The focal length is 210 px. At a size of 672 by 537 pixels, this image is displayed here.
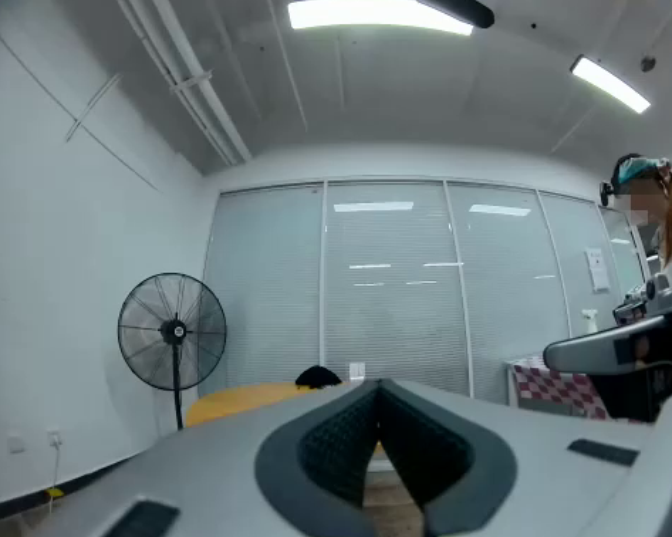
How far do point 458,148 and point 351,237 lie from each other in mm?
1538

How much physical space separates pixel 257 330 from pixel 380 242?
117.7cm

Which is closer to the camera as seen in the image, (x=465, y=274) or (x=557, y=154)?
(x=465, y=274)

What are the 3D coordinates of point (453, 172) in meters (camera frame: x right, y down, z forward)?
(1.106, -0.955, 1.781)

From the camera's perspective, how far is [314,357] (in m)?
1.489

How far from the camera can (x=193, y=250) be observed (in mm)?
1876

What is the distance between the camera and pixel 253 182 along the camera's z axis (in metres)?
2.025

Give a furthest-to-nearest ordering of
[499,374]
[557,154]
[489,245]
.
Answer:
[557,154] > [489,245] > [499,374]

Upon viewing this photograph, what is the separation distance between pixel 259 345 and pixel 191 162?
1.898 metres

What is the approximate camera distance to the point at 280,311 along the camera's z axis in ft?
5.326

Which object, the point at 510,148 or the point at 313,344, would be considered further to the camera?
the point at 510,148

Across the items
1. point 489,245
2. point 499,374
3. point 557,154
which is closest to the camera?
point 499,374

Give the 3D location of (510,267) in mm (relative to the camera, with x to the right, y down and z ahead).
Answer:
(1465, -22, 1443)

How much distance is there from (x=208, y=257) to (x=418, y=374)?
1.998m

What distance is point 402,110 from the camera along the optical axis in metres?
2.097

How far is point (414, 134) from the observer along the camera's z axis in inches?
77.92

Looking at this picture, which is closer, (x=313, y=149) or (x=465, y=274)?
(x=465, y=274)

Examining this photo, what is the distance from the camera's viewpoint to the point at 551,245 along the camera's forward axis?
56.37 inches

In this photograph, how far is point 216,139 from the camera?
1.786 meters

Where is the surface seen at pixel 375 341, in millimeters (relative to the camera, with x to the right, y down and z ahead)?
(275, 526, 1457)

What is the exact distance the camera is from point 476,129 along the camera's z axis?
1930 millimetres

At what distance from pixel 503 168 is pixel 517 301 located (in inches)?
57.02

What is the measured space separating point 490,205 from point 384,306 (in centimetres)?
139.9
